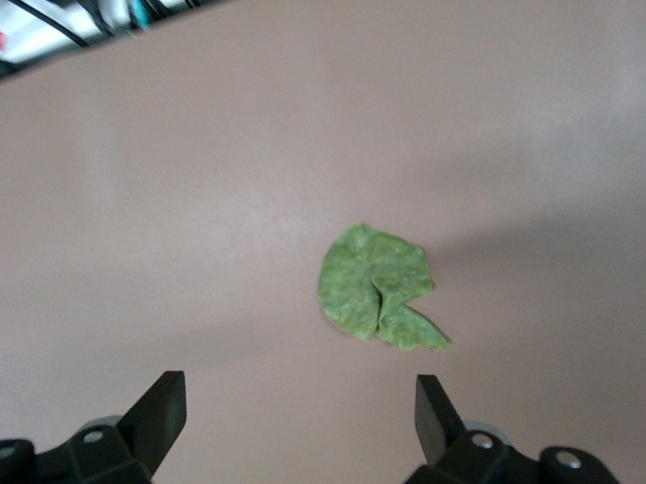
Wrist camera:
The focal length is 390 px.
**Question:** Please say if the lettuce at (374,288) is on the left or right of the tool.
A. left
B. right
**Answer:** B

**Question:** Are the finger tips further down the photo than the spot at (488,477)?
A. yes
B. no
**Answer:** B

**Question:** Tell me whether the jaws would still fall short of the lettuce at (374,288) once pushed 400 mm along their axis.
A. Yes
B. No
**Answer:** B

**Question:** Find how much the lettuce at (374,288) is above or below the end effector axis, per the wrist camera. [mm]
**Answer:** 5 mm up

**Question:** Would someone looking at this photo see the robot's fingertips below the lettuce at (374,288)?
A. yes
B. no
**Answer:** A

